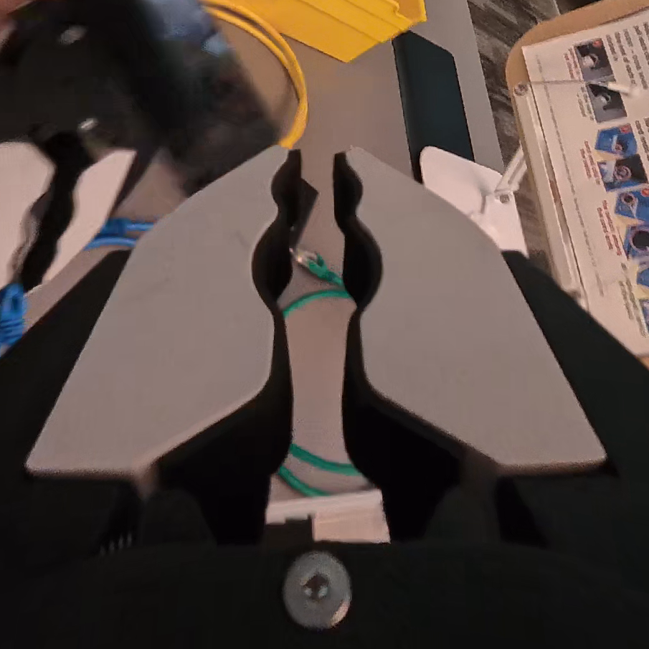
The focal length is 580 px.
[INFO] viewer distance to the spot at pixel (336, 401): 46.5 centimetres.
[INFO] viewer distance to the spot at pixel (490, 185): 67.0 centimetres.
[INFO] viewer distance to the spot at pixel (156, 359): 8.0 centimetres.
[INFO] viewer distance to the spot at pixel (73, 352): 8.1 centimetres.
[INFO] viewer distance to the spot at pixel (255, 422): 7.5 centimetres.
[INFO] viewer distance to the spot at pixel (643, 641): 5.5 centimetres.
[INFO] distance camera to the spot at pixel (339, 138): 52.7 centimetres.
[INFO] distance from the spot at pixel (156, 359) to the spot at pixel (643, 641): 5.8 centimetres.
